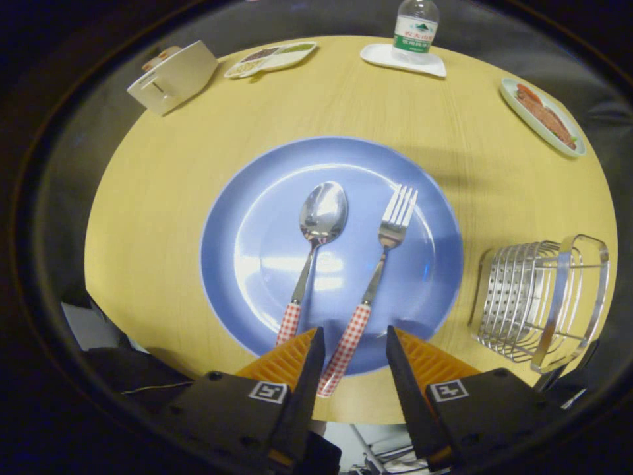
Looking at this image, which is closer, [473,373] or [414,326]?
[473,373]

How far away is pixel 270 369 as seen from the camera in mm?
88

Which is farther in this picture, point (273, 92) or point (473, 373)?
point (273, 92)

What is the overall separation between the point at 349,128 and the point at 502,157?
18.1 centimetres

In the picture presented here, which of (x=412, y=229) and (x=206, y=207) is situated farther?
(x=206, y=207)

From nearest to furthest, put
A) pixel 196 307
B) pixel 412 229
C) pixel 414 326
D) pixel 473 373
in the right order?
pixel 473 373, pixel 414 326, pixel 412 229, pixel 196 307

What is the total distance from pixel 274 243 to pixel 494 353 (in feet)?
0.772

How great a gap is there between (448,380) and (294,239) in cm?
15.0

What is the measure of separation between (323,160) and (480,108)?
25.4cm

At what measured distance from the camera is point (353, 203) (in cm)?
17.1

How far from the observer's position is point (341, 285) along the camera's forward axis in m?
0.159

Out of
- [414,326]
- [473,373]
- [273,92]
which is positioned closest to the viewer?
[473,373]

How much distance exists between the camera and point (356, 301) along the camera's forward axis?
0.503 ft

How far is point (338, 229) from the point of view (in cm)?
16.5

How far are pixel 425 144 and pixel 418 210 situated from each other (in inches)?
3.67

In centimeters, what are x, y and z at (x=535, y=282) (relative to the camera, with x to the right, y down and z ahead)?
(20.7, 4.9, 12.3)

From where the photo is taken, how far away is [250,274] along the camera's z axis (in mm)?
173

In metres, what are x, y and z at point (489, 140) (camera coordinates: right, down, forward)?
(0.195, -0.139, 0.170)

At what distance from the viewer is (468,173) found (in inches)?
6.51

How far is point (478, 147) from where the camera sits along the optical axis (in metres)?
0.171

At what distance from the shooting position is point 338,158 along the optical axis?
0.174 metres

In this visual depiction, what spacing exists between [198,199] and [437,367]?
256 millimetres

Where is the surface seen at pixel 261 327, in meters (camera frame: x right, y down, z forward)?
(-0.048, 0.082, 0.158)
